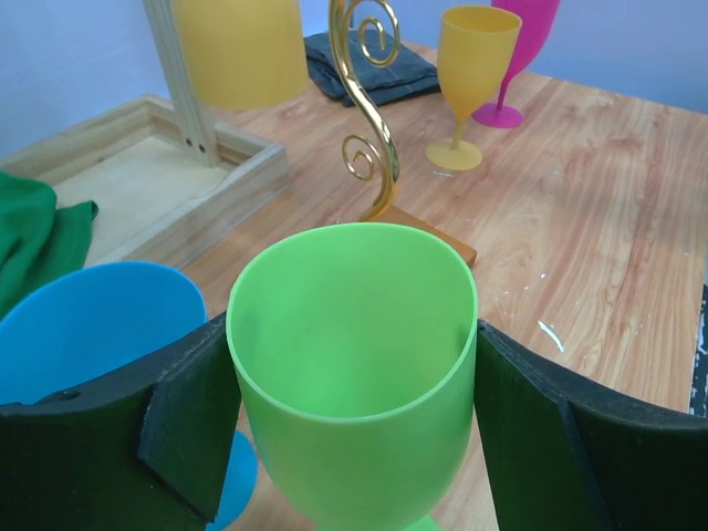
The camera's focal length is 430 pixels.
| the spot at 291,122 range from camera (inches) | 25 |
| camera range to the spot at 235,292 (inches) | 5 |
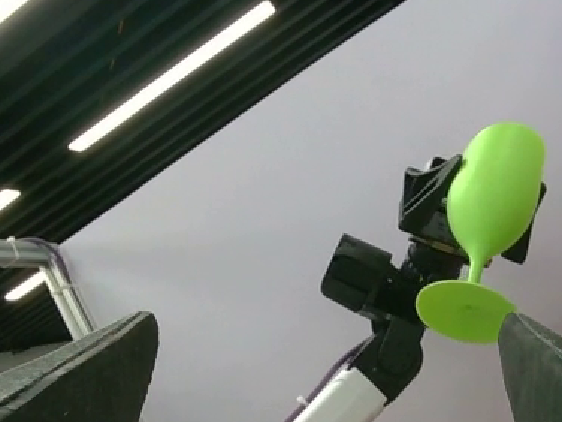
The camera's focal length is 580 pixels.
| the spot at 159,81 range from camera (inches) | 110 |
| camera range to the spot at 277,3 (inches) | 109 |
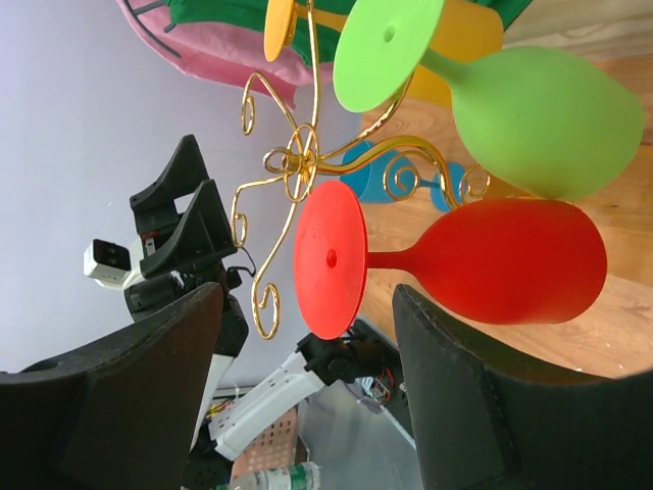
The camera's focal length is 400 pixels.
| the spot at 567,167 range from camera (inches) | 8 |
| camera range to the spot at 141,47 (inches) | 28 |
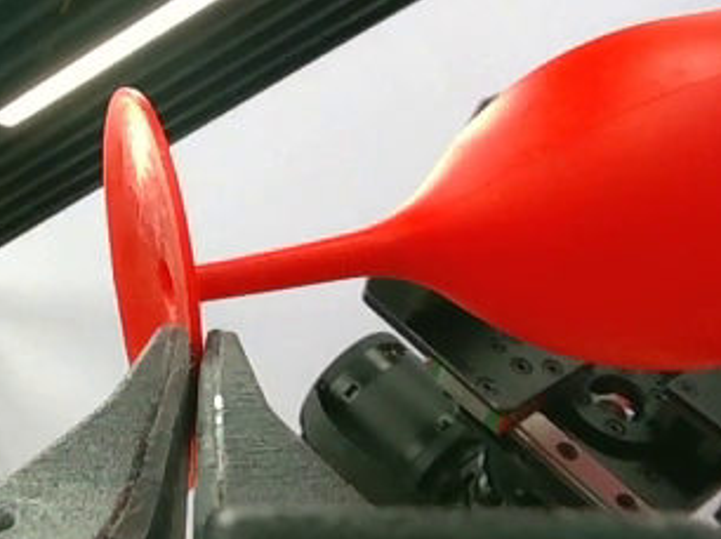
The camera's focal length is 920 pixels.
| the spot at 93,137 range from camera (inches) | 127 |
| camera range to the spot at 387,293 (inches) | 11 |
